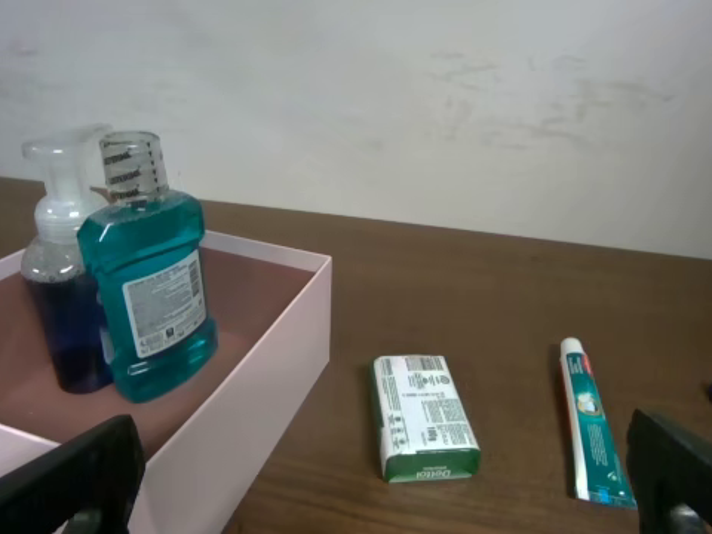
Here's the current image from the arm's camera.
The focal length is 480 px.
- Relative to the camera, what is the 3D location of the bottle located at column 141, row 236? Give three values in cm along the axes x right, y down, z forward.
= (-13.4, -1.7, 27.9)
